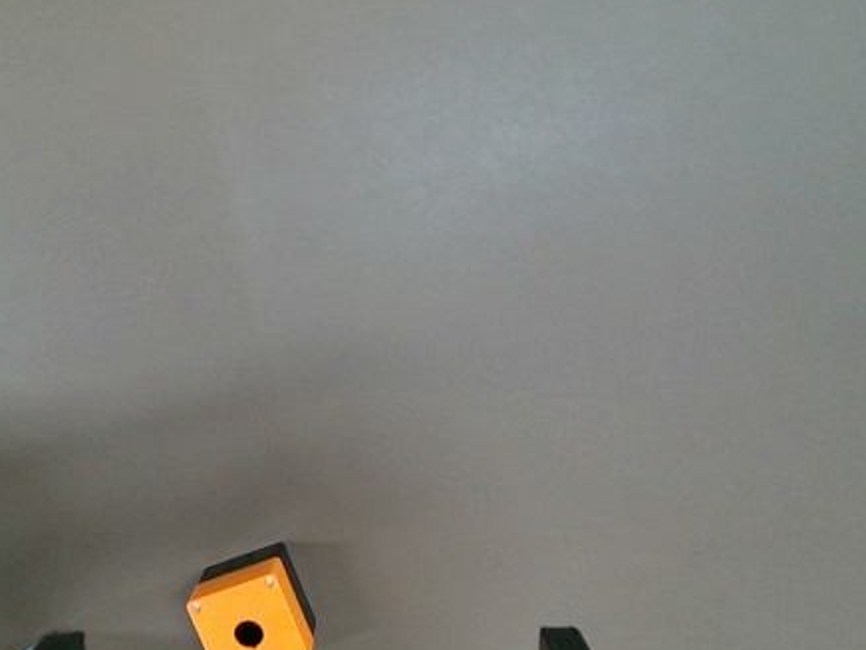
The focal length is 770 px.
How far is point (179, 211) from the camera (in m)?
0.58
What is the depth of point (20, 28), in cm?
56.1
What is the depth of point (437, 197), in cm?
57.7
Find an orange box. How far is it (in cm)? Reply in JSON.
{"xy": [251, 615], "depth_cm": 56.7}
